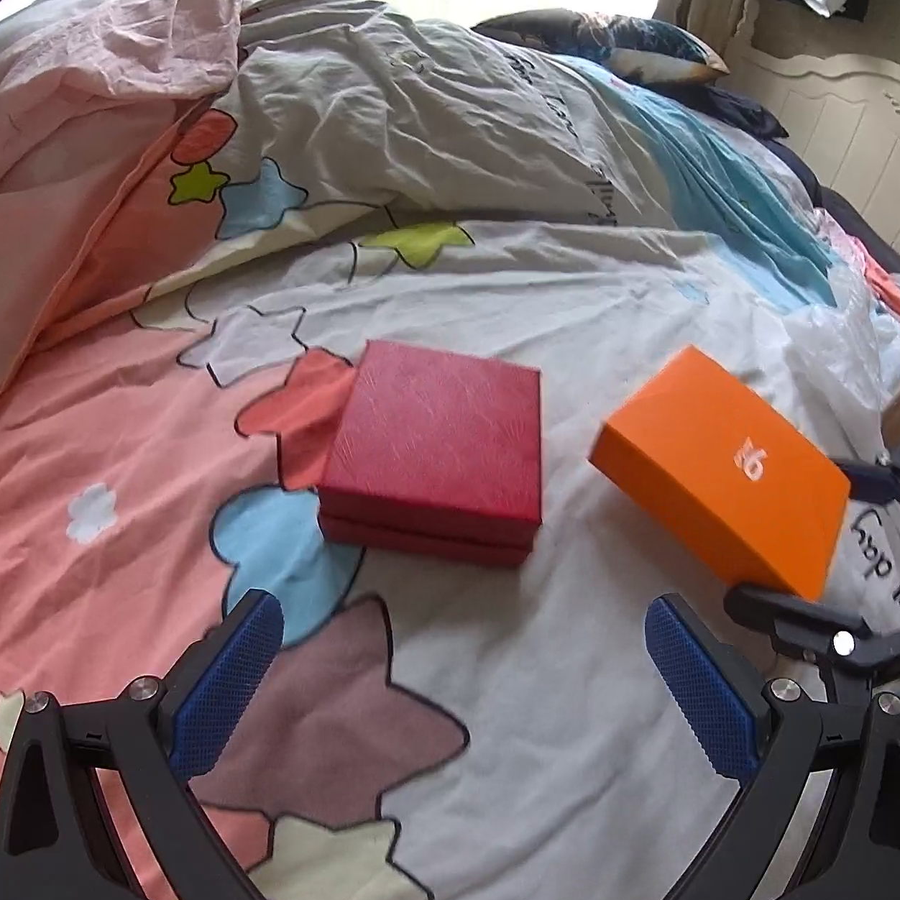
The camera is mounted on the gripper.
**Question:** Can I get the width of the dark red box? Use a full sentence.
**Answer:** Width-wise, the dark red box comes in at 2.5 inches.

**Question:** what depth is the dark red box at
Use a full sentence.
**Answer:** Looking through the camera, the dark red box is about 5.2 inches away.

